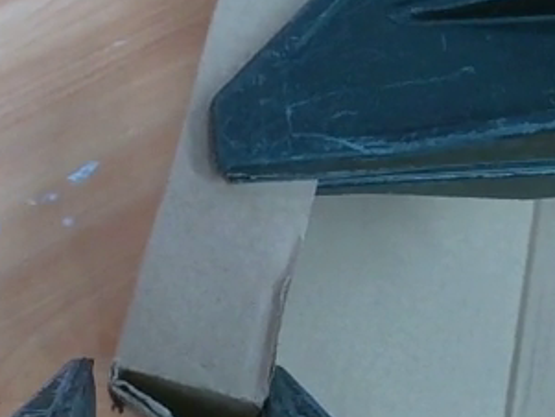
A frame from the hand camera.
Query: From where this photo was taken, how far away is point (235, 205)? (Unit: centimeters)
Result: approximately 12.7 centimeters
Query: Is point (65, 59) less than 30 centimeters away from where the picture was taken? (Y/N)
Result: Y
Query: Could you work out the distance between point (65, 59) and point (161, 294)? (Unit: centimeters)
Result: approximately 10.6 centimeters
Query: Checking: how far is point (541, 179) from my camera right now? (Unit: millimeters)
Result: approximately 144 millimeters
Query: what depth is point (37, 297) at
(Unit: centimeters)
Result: approximately 18.9 centimeters
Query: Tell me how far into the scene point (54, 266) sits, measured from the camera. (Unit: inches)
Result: approximately 7.6 inches
